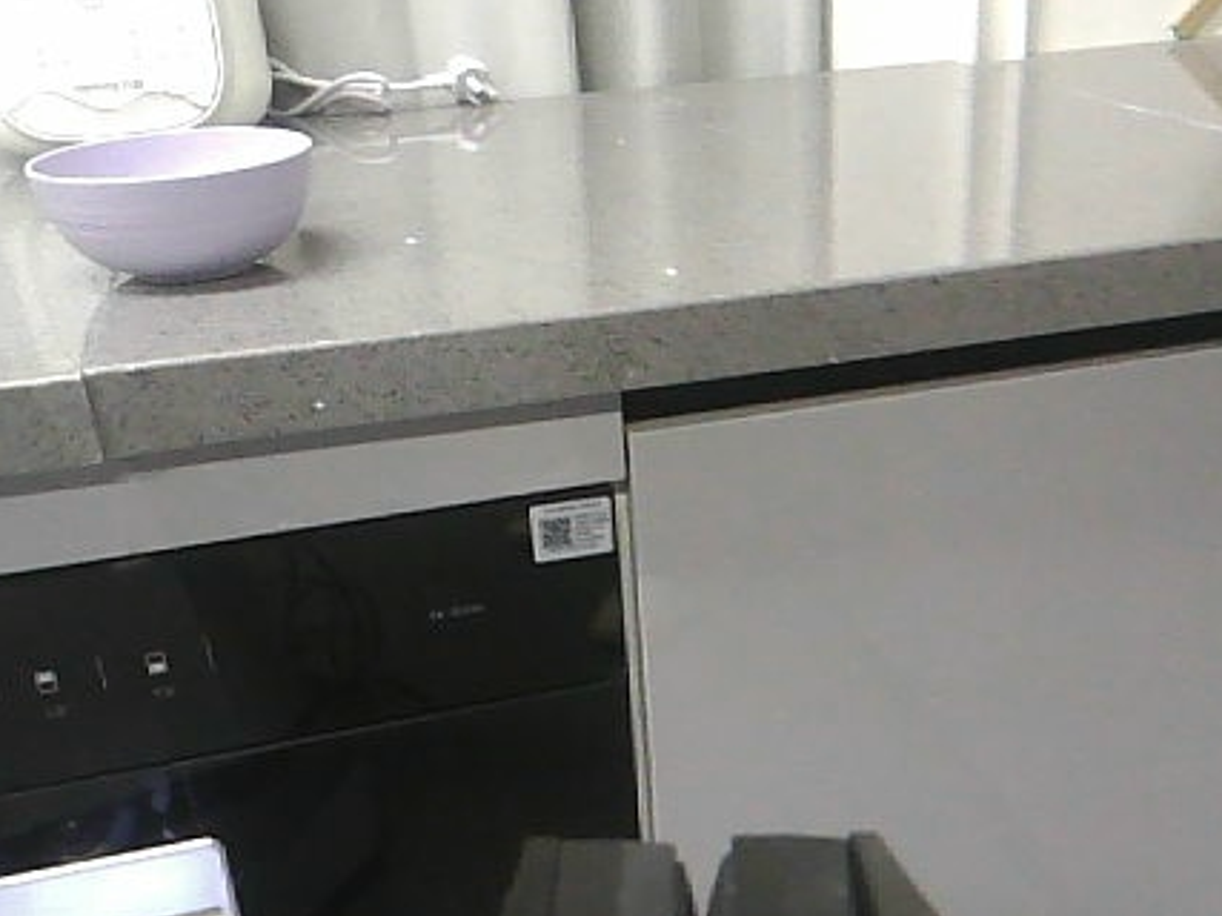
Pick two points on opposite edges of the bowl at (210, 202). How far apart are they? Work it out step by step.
Physical size ≈ 11.6 cm
Endpoints: (53, 222), (305, 190)
Apparent size = √((305 - 53)² + (222 - 190)²) = 254 px
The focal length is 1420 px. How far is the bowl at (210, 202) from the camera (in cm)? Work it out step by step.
Depth = focal length × physical size / apparent size = 1420 × 11.6 / 254 = 64.9 cm
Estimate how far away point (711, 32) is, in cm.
126.4
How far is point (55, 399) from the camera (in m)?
0.590
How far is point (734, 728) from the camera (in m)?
0.771
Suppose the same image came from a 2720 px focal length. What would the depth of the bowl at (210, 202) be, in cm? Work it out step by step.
Depth = focal length × physical size / apparent size = 2720 × 11.6 / 254 = 124.2 cm
